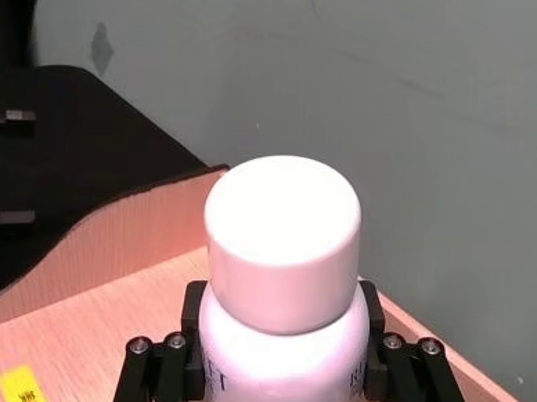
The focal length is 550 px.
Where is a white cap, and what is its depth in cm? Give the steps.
Position in the image: (281, 216)
Opposite edges: (283, 156), (283, 333)
Apparent size = 333 - 156 = 177 px
Real size ≈ 4.2 cm
Distance from the camera = focal length · real size / apparent size = 550 · 4.2 / 177 = 13.1 cm
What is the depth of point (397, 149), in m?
0.406
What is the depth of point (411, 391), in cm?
12.8
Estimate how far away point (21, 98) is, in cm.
69.9
